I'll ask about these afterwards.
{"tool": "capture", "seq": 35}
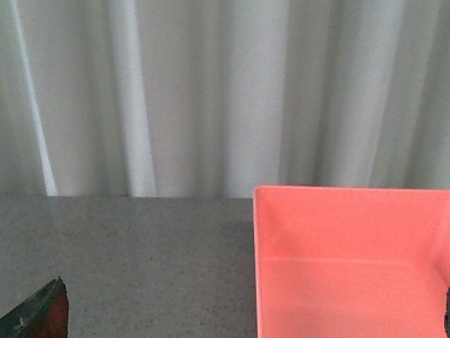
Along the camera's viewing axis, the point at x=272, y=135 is 0.691 meters out.
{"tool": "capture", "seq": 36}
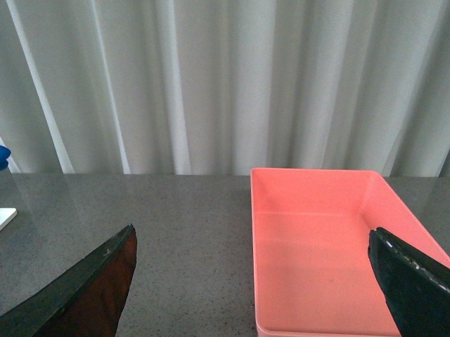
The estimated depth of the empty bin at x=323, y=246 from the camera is 0.509 meters.
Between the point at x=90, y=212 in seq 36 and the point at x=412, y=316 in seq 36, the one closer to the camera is the point at x=412, y=316 in seq 36.
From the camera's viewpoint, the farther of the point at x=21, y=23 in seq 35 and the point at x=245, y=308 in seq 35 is the point at x=21, y=23 in seq 35.
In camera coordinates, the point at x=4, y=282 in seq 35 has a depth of 0.550 meters.
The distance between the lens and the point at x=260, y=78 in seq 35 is 0.655 meters.
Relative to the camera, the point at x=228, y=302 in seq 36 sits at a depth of 0.413 meters.
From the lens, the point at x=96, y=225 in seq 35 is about 0.670 meters away.
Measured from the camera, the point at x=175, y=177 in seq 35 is 0.744 meters away.
